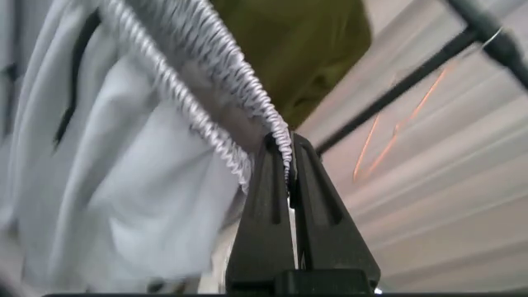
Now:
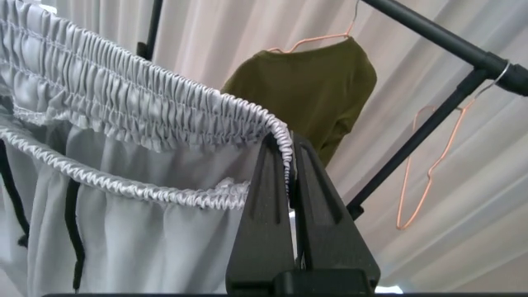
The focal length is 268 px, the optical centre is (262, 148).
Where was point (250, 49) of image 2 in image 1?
out of view
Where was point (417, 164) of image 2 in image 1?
[381, 130]
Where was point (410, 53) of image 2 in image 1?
[402, 13]
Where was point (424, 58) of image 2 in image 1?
[414, 21]
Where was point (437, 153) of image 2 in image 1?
[402, 122]
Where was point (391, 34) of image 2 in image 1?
out of view
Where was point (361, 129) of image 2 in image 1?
[336, 87]
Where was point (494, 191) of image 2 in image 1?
[442, 165]
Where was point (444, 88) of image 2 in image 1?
[425, 57]
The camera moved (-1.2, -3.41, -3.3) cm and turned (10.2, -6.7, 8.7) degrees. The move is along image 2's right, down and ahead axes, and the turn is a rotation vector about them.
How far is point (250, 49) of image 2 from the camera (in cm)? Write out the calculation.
In image 1: out of view, so can't triangulate
Depth ≈ 136.0 cm
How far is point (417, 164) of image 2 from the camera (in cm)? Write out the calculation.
In image 1: (381, 130)
Lens distortion: small
Corrected for the turn = (381, 130) rotated by (-10.2, 6.7, -8.7) degrees = (420, 157)
Parallax in y = 157 - 164 = -7 px, too small to triangulate
Depth ≈ 113.1 cm
